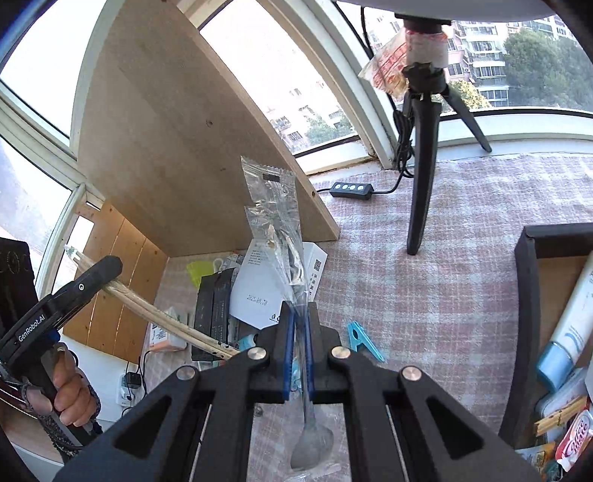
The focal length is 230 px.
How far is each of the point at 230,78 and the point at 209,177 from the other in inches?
5.47

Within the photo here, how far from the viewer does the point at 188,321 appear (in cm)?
43.1

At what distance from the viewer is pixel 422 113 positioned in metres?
0.143

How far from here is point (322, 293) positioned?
0.281 m

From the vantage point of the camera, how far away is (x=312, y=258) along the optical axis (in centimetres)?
27.4

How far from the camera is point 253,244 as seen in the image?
0.346 meters

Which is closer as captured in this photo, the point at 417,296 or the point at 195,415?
the point at 195,415

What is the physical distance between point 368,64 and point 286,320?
0.591ft

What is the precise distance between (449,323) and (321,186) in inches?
10.82

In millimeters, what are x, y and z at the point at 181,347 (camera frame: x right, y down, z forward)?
(-225, 206, 380)

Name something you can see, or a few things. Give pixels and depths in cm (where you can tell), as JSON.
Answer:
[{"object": "dark-walled container", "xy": [526, 298]}, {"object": "blue clothes peg", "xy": [358, 339], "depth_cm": 21.7}, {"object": "spoon", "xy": [312, 447]}, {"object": "checked cloth", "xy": [449, 260], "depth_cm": 20.6}]

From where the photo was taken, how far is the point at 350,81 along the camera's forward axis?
207 mm

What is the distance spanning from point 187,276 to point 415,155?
0.519 meters

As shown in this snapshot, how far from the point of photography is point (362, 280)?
10.09 inches

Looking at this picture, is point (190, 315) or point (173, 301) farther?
point (173, 301)

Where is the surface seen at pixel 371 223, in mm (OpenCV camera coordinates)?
(96, -22, 285)

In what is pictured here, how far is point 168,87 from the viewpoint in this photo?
17.9 cm

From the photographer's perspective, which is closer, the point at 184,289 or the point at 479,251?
the point at 479,251
